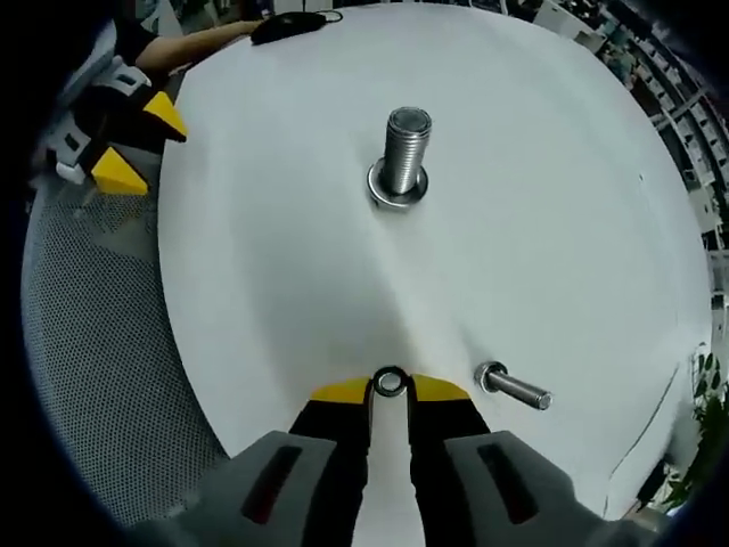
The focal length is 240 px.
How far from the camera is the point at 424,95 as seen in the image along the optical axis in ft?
0.575

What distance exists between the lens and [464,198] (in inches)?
6.11

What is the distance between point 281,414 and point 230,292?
8.8 cm

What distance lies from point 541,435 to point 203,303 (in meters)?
0.278

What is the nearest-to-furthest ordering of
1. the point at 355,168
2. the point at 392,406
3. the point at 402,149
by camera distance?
1. the point at 402,149
2. the point at 392,406
3. the point at 355,168

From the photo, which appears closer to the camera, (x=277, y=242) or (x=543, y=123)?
(x=277, y=242)

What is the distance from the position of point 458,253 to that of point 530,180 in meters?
0.100

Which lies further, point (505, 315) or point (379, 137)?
point (379, 137)

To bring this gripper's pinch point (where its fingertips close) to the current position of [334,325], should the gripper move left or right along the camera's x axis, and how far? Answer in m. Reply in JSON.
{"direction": "left", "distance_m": 0.037}

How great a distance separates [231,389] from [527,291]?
0.711 feet

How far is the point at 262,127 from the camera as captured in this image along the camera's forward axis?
0.166m

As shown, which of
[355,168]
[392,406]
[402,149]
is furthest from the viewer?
[355,168]

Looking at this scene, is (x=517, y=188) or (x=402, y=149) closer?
(x=402, y=149)

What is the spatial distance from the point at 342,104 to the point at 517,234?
0.179 meters

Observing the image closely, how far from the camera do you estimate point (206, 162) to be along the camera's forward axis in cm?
16.0

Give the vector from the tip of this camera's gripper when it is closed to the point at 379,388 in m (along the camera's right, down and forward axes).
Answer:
(-0.010, 0.012, 0.001)

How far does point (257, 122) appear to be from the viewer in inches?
6.61

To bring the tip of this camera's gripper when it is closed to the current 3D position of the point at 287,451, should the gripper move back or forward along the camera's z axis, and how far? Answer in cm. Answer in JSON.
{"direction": "back", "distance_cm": 8.0}

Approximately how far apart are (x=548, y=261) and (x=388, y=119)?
149 millimetres

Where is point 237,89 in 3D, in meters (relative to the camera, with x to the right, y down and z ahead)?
(-0.163, -0.211, 0.180)

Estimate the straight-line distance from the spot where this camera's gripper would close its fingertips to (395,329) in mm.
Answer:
24

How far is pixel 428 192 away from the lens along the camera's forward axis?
0.155 meters

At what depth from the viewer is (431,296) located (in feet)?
0.469

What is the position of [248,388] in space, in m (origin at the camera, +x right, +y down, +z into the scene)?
(-0.086, 0.077, 0.130)

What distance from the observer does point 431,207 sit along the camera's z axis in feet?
0.502

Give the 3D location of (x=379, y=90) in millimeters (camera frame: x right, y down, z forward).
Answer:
(1, -167, 175)

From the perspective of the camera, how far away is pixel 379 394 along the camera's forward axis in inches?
5.08
